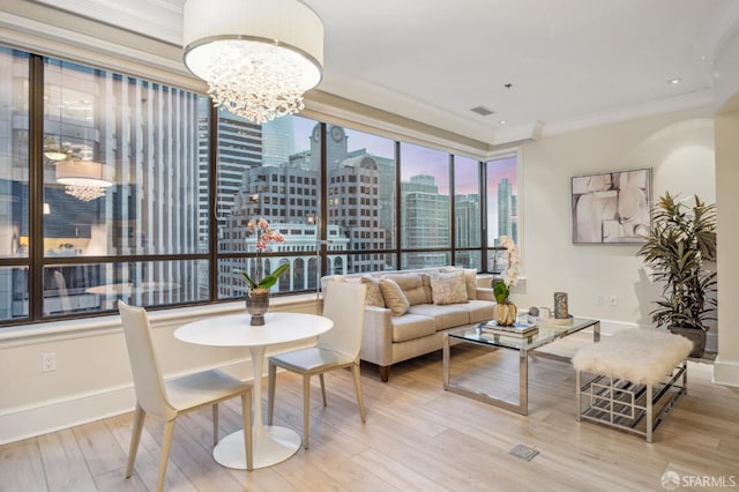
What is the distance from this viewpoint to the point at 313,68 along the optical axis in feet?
7.80

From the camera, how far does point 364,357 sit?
3760 millimetres

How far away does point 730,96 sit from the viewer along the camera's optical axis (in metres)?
3.18

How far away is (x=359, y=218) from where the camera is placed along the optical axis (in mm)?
4957

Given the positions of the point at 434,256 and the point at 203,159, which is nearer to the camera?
the point at 203,159

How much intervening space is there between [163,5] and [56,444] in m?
2.95

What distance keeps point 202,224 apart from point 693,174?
5.27 m

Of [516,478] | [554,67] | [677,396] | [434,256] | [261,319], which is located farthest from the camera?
[434,256]

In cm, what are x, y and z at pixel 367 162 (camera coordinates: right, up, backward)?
(-2, 104, -507)

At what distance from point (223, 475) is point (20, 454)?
50.7 inches

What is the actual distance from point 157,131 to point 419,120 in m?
3.01

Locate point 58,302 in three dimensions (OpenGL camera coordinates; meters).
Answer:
(-2.22, -0.40, -2.90)

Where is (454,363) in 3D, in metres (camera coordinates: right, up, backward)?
(0.86, -1.19, -4.14)

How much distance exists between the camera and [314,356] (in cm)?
282

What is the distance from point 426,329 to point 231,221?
2111mm

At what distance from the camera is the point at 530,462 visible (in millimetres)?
2289

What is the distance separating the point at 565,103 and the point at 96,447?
5.53 m

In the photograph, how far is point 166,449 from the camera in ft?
6.49

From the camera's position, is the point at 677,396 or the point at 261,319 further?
the point at 677,396

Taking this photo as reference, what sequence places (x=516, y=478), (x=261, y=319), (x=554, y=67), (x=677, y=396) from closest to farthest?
(x=516, y=478), (x=261, y=319), (x=677, y=396), (x=554, y=67)

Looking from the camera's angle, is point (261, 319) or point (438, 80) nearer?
point (261, 319)

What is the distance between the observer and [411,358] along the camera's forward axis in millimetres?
4145

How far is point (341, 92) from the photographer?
13.8 ft
